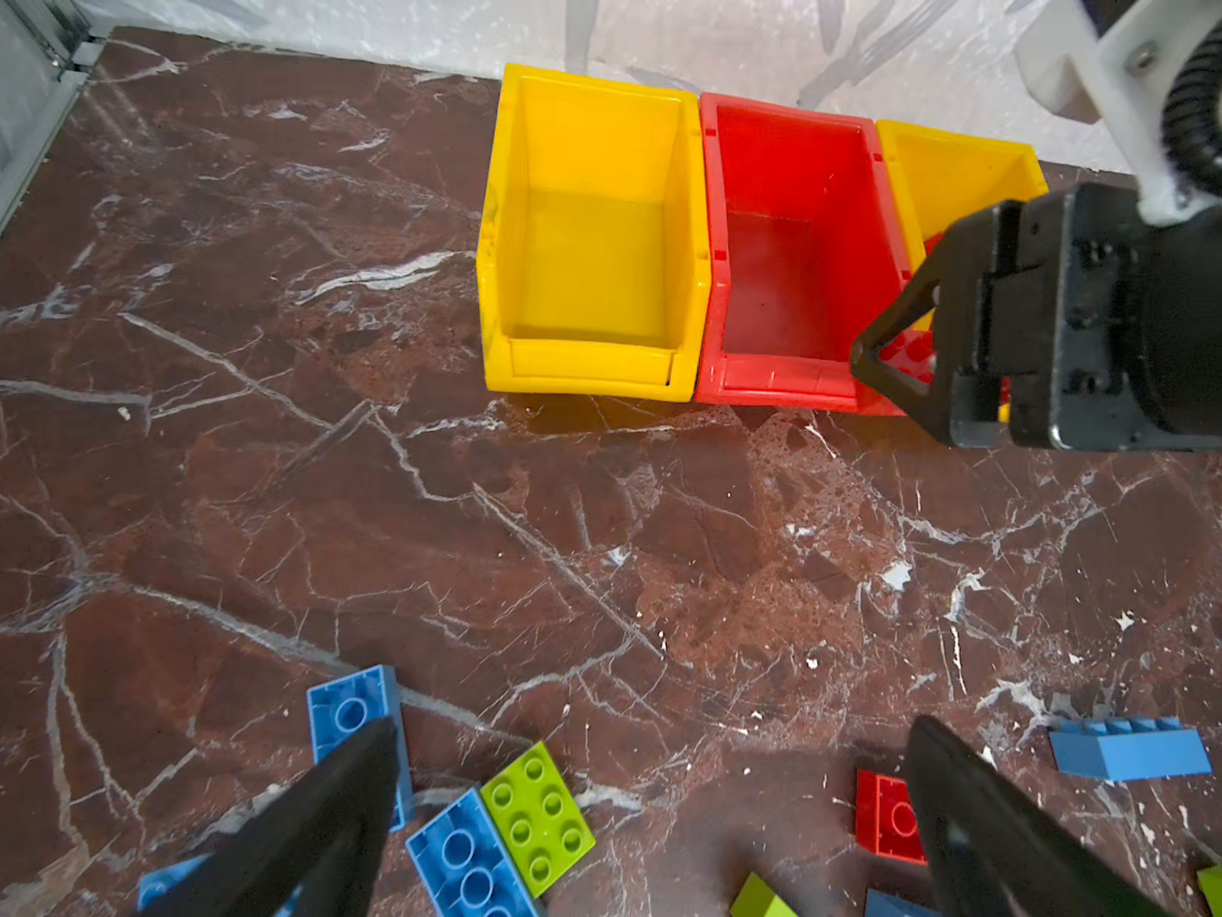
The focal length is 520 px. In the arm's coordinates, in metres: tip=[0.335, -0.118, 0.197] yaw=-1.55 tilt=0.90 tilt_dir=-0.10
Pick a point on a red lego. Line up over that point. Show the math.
Red lego: at (884, 807)
Where the gripper would land: (589, 723)
Error right in the image ≈ 0.145 m
Error up in the image ≈ -0.037 m
Image right, in the arm's axes = (cos(yaw), sin(yaw)) = (cos(-1.55), sin(-1.55)) = (0.021, -1.000)
Image up, in the arm's axes = (-sin(yaw), cos(yaw)) = (1.000, 0.021)
Move = error right × image right + error up × image up = 0.145 × (0.021, -1.000) + (-0.037) × (1.000, 0.021) = (-0.034, -0.146) m
New position = tip + move = (0.335, -0.118) + (-0.034, -0.146) = (0.301, -0.264) m
Distance to move = √((-0.034)² + (-0.146)²) = 0.150 m
Lined up already (within 0.02 m)? 0.150 ≥ 0.02, so no
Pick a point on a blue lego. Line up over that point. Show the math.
Blue lego: at (1108, 750)
Where the gripper would land: (589, 723)
Error right in the image ≈ 0.269 m
Error up in the image ≈ -0.015 m
Image right, in the arm's axes = (cos(yaw), sin(yaw)) = (cos(-1.55), sin(-1.55)) = (0.021, -1.000)
Image up, in the arm's axes = (-sin(yaw), cos(yaw)) = (1.000, 0.021)
Move = error right × image right + error up × image up = 0.269 × (0.021, -1.000) + (-0.015) × (1.000, 0.021) = (-0.009, -0.269) m
New position = tip + move = (0.335, -0.118) + (-0.009, -0.269) = (0.326, -0.387) m
Distance to move = √((-0.009)² + (-0.269)²) = 0.269 m
Lined up already (within 0.02 m)? 0.269 ≥ 0.02, so no
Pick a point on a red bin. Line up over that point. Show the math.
Red bin: at (813, 265)
Where the gripper would land: (589, 723)
Error right in the image ≈ 0.158 m
Error up in the image ≈ 0.292 m
Image right, in the arm's axes = (cos(yaw), sin(yaw)) = (cos(-1.55), sin(-1.55)) = (0.021, -1.000)
Image up, in the arm's axes = (-sin(yaw), cos(yaw)) = (1.000, 0.021)
Move = error right × image right + error up × image up = 0.158 × (0.021, -1.000) + 0.292 × (1.000, 0.021) = (0.295, -0.152) m
New position = tip + move = (0.335, -0.118) + (0.295, -0.152) = (0.630, -0.270) m
Distance to move = √(0.295² + (-0.152)²) = 0.332 m
Lined up already (within 0.02 m)? 0.332 ≥ 0.02, so no
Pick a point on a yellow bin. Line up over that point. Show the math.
Yellow bin: at (594, 224)
Where the gripper would land: (589, 723)
Error right in the image ≈ -0.009 m
Error up in the image ≈ 0.306 m
Image right, in the arm's axes = (cos(yaw), sin(yaw)) = (cos(-1.55), sin(-1.55)) = (0.021, -1.000)
Image up, in the arm's axes = (-sin(yaw), cos(yaw)) = (1.000, 0.021)
Move = error right × image right + error up × image up = -0.009 × (0.021, -1.000) + 0.306 × (1.000, 0.021) = (0.306, 0.015) m
New position = tip + move = (0.335, -0.118) + (0.306, 0.015) = (0.641, -0.103) m
Distance to move = √(0.306² + 0.015²) = 0.306 m
Lined up already (within 0.02 m)? 0.306 ≥ 0.02, so no
